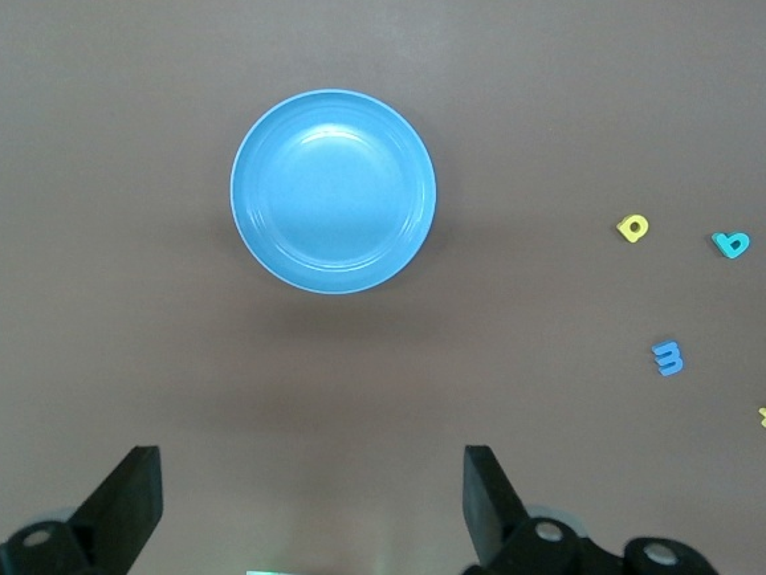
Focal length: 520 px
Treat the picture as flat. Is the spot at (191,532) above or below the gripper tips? below
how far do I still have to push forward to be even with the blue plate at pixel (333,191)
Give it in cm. 35.5 cm
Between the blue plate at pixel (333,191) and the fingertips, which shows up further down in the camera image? the fingertips
